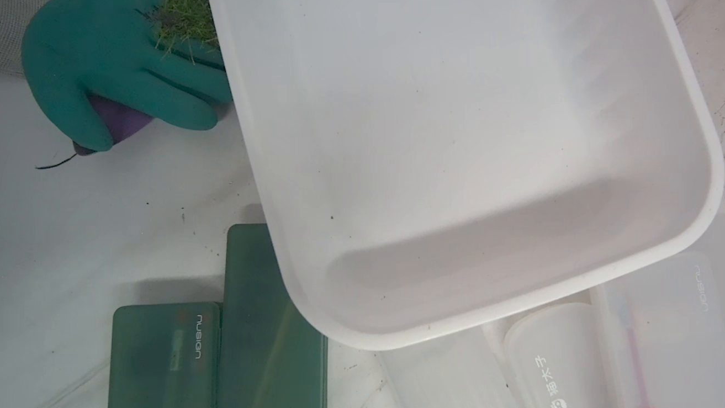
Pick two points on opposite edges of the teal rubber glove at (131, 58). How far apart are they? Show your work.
Physical size ≈ 13.0 cm
Opposite edges: (27, 80), (200, 44)
Size in the image = √((200 - 27)² + (80 - 44)²) = 177 px
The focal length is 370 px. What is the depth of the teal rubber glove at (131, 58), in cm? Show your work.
Distance from the camera = focal length × physical size / size in the image = 370 × 13.0 / 177 = 27.2 cm
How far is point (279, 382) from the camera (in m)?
0.250
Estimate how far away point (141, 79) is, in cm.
27.8
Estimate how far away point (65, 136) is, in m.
0.297
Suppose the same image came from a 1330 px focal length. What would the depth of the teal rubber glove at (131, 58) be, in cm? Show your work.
Distance from the camera = focal length × physical size / size in the image = 1330 × 13.0 / 177 = 97.7 cm
